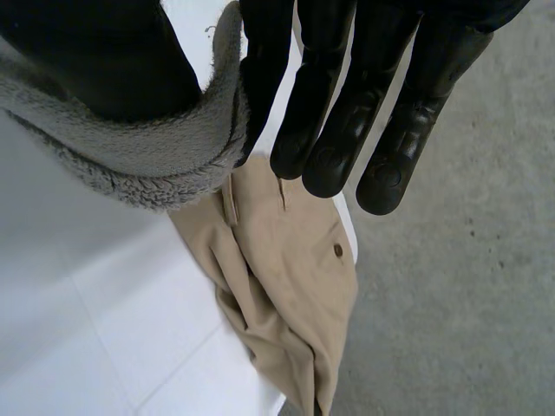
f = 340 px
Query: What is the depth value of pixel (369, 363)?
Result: approx. 0.789 m
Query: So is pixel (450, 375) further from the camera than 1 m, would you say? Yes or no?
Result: no
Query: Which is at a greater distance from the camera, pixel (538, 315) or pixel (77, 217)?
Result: pixel (538, 315)
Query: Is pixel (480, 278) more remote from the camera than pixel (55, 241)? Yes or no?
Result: yes
